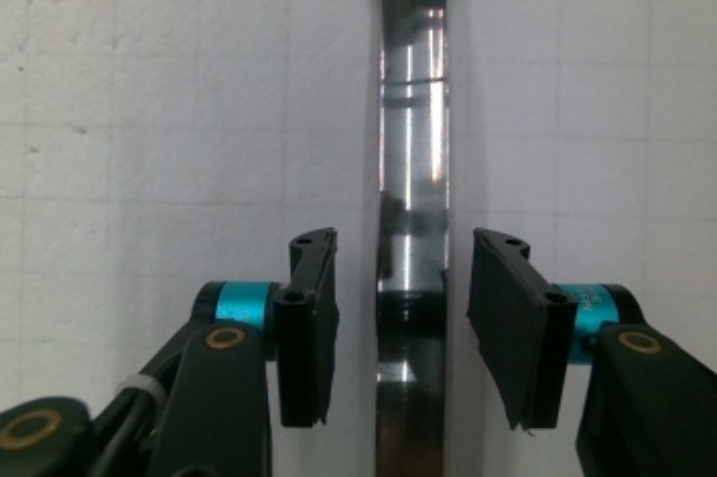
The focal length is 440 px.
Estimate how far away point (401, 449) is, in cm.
9.0
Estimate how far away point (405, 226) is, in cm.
9.3
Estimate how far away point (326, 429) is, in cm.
11.6
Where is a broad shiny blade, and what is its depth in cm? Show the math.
Location: (413, 86)
Endpoints: (378, 243), (447, 243)
Apparent span = 447 - 378 = 69 px
Actual span ≈ 1.4 cm
Depth = focal length * actual span / apparent span = 440 * 1.4 / 69 = 8.9 cm
